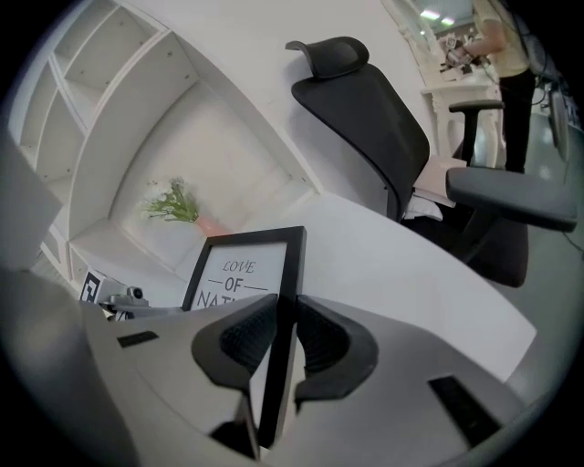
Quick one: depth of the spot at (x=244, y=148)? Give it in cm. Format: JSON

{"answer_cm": 41.9}

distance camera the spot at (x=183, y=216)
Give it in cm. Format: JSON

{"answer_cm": 32.9}

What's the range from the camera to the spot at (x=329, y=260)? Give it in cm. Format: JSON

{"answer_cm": 17.3}

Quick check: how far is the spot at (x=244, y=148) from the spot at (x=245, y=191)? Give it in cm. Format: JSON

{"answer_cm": 15.1}

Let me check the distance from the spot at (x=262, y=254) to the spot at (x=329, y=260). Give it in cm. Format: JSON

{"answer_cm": 9.1}

